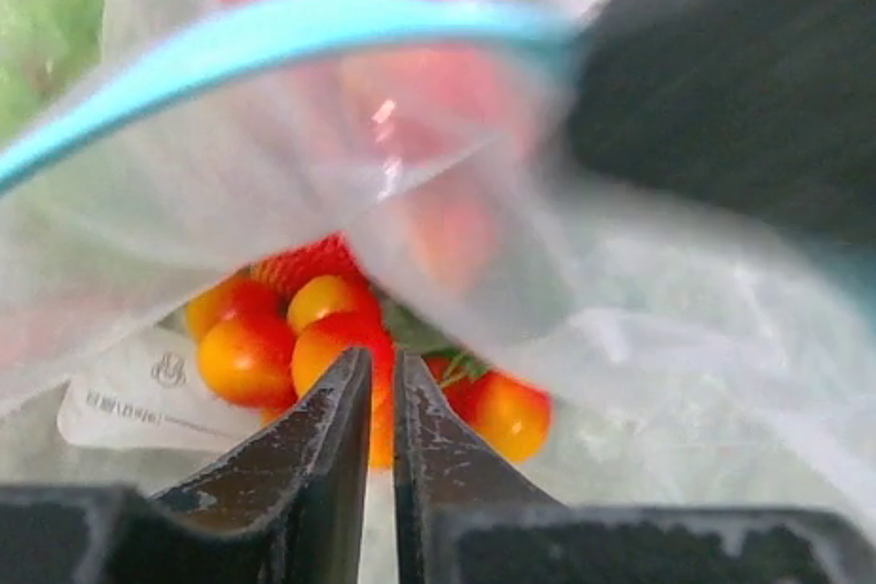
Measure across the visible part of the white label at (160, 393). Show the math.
True span ~ 3.2 cm
Endpoints: (159, 446), (163, 330)
Span in the image = sqrt((163 - 159)**2 + (446 - 330)**2) = 116 px
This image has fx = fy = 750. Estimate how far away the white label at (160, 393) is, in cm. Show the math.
Distance = focal length * true span / span in the image = 750 * 3.2 / 116 = 20.7 cm
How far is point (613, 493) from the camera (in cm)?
25.2
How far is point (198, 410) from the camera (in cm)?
20.8
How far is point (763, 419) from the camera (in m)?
0.29
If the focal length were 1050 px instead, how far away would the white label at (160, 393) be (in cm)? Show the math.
Distance = focal length * true span / span in the image = 1050 * 3.2 / 116 = 29.0 cm
